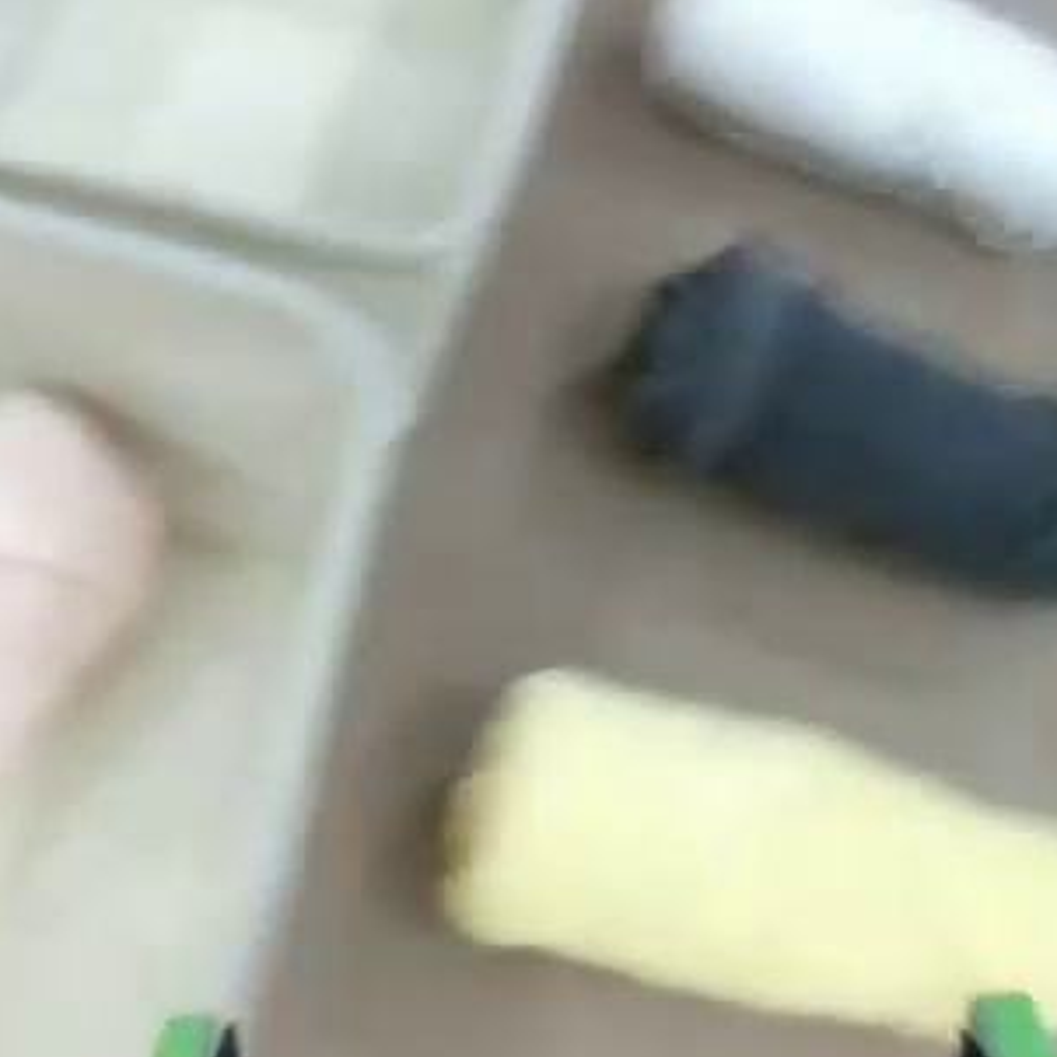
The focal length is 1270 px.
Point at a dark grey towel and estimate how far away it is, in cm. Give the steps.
Position in the image: (985, 481)
Endpoints: (840, 533), (923, 359)
Apparent span = √((923 − 840)² + (533 − 359)²) = 193 px
Real span ≈ 6.9 cm
Distance from the camera = focal length × real span / apparent span = 1270 × 6.9 / 193 = 45.4 cm
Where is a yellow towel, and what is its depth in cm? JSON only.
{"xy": [666, 841], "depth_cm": 35.3}
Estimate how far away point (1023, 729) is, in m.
0.483
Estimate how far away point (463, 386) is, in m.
0.453
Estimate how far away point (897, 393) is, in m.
0.419
